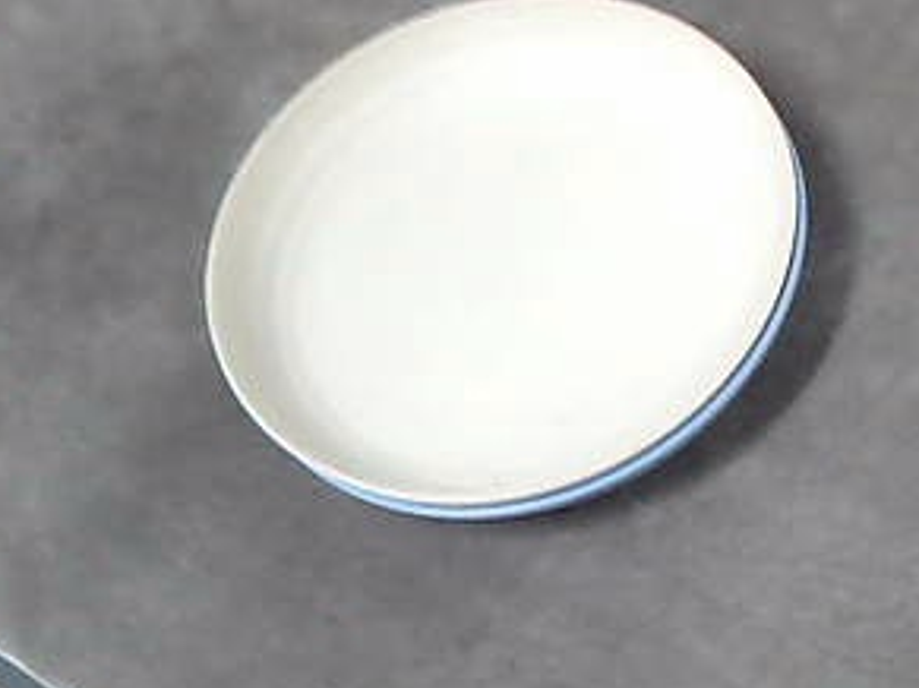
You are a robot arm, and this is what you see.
Prompt: Hey, how wide's the stacked plates? Measure in centimetres. No need to be exact. Digits only.
Response: 20

Prompt: How far away from the viewer does the stacked plates sit? Measure in centimetres. No need to be exact. Digits only.
Response: 50

